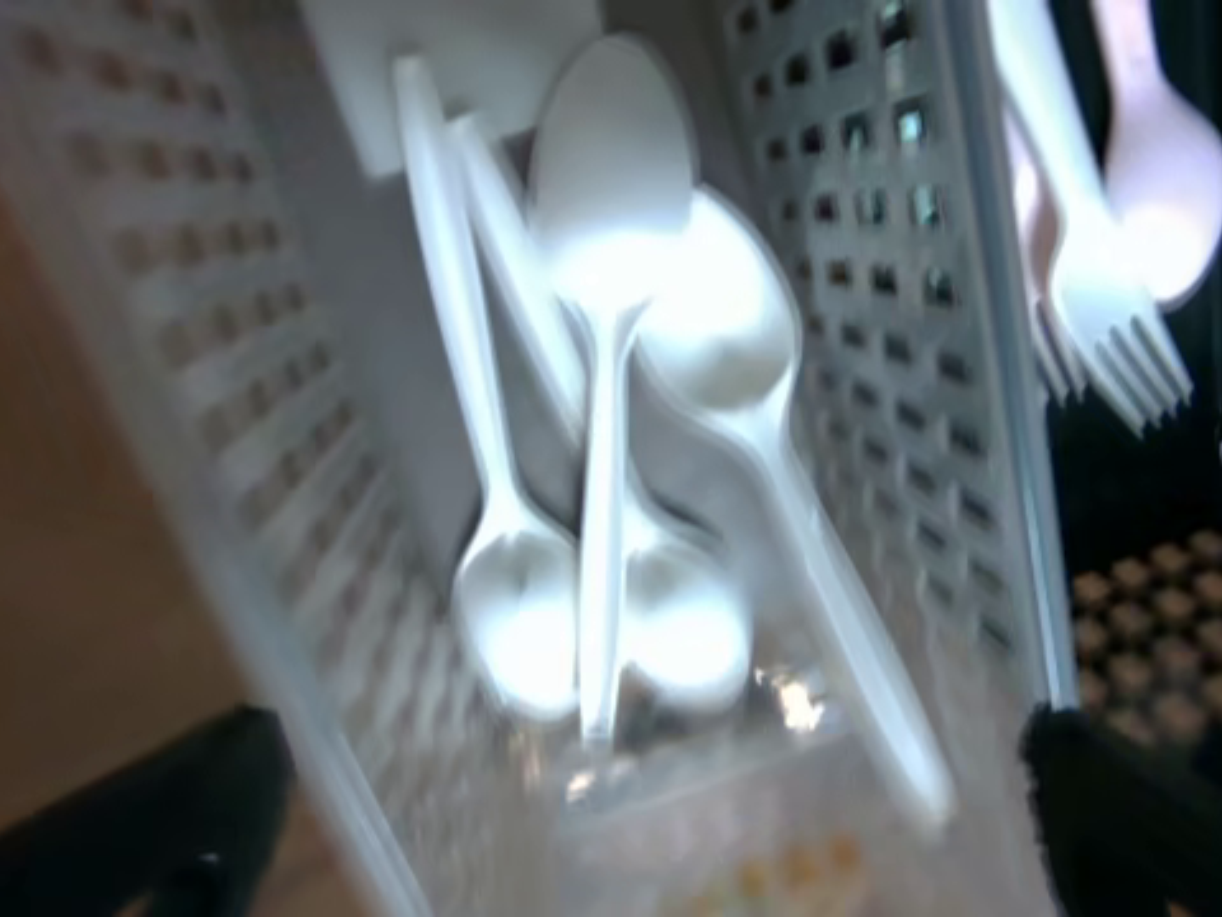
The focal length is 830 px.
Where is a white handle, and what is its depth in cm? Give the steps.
Location: (434, 179)
Endpoints: (405, 60), (502, 493)
Apparent span = sqrt((502 - 405)^2 + (493 - 60)^2) = 444 px
Real span ≈ 10.0 cm
Distance from the camera = focal length * real span / apparent span = 830 * 10.0 / 444 = 18.7 cm
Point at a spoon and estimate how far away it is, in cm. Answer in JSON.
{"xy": [719, 342], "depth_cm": 19.5}
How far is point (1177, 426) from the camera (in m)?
0.23
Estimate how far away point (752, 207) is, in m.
0.20
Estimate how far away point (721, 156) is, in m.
0.20
